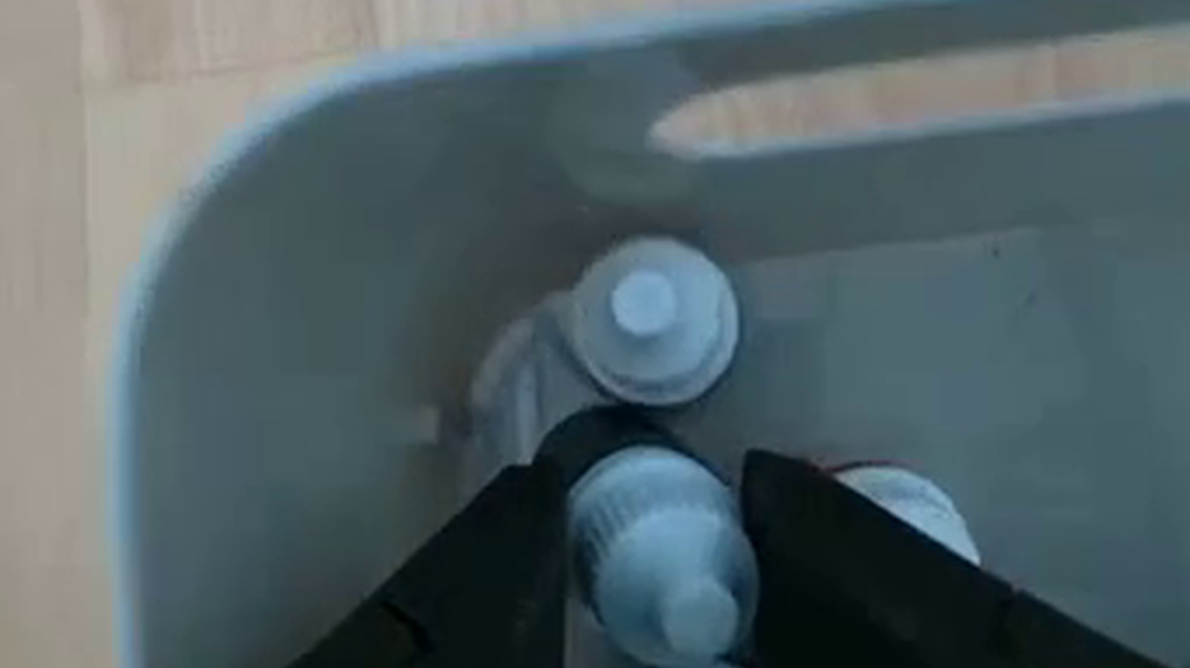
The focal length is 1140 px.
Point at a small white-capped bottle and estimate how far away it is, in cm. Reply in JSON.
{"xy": [659, 543], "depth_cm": 8.8}
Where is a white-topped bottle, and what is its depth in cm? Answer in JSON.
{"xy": [652, 316], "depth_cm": 10.8}
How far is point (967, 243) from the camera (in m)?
0.128
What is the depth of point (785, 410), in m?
0.130
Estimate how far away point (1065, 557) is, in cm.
12.9
